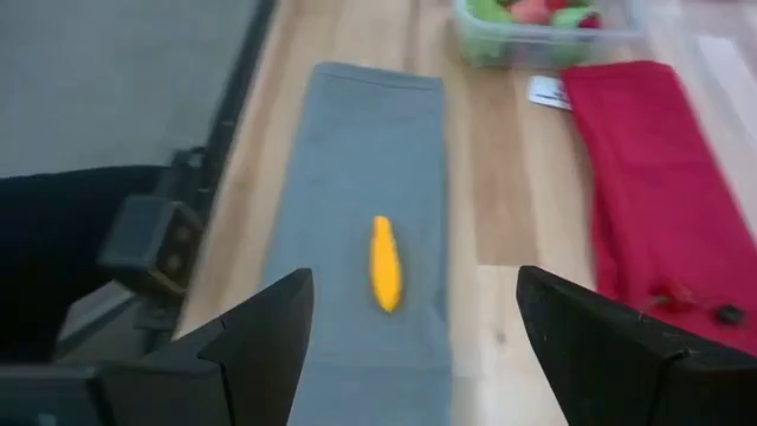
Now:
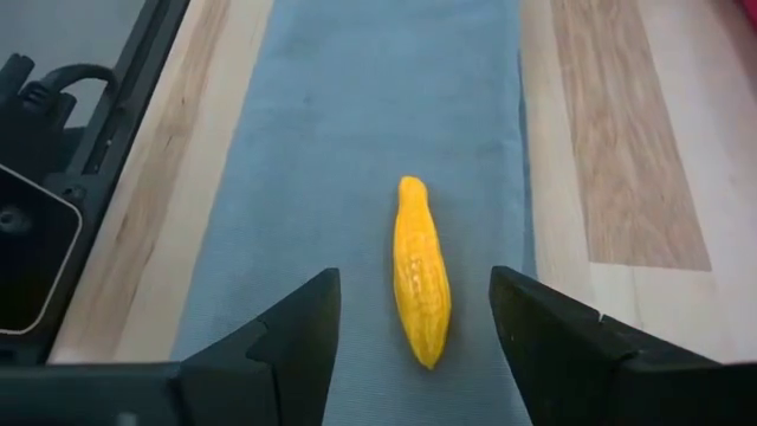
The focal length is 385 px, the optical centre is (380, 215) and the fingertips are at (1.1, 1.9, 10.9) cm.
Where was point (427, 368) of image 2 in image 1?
[388, 312]
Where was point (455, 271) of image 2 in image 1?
[404, 267]
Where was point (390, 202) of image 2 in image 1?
[369, 229]
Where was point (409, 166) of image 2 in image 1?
[380, 208]
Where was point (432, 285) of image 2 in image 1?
[391, 273]
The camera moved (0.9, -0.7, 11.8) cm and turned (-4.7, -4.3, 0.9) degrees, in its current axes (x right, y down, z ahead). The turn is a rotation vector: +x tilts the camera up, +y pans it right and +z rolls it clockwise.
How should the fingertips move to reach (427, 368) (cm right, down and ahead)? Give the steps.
Same point in image 1: (388, 312)
Lens distortion: small
Corrected for the turn = (388, 312) rotated by (4.7, 4.3, -0.9) degrees = (418, 279)
Parallax in y = 279 - 368 = -89 px
Pixels from centre = 279 - 215 = 64 px
Depth = (focal length * move down - pixels from centre * move ahead) / parallax = (385 * (-0.7) - 64 * 11.8) / (-89) = (-269.5 - 755.2) / (-89) = -1024.7 / (-89) = 11.5 cm
Right of the camera = (x - centre x) * depth / focal length = (427 - 380) * 11.5 / 385 = 1.4 cm
Down from the camera = (y - centre y) * depth / focal length = (368 - 215) * 11.5 / 385 = 4.6 cm
Offset = (right, down, depth) - fingertips = (1.4, 4.6, 11.5) - (1.1, 1.9, 10.9) = (0.3, 2.7, 0.6) cm
Is that point where the fingertips would close? no
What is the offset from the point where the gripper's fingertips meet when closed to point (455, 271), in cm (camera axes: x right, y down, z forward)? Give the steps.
Same point in image 1: (404, 267)
Lens distortion: small
Corrected for the turn = (404, 267) rotated by (4.7, 4.3, -0.9) degrees = (433, 235)
Parallax in y = 235 - 271 = -36 px
Pixels from centre = 235 - 215 = 20 px
Depth = (focal length * move down - pixels from centre * move ahead) / parallax = (385 * (-0.7) - 20 * 11.8) / (-36) = (-269.5 - 236) / (-36) = -505.5 / (-36) = 14.0 cm
Right of the camera = (x - centre x) * depth / focal length = (455 - 380) * 14.0 / 385 = 2.7 cm
Down from the camera = (y - centre y) * depth / focal length = (271 - 215) * 14.0 / 385 = 2.0 cm
Offset = (right, down, depth) - fingertips = (2.7, 2.0, 14.0) - (1.1, 1.9, 10.9) = (1.6, 0.1, 3.1) cm
Is that point where the fingertips would close? no
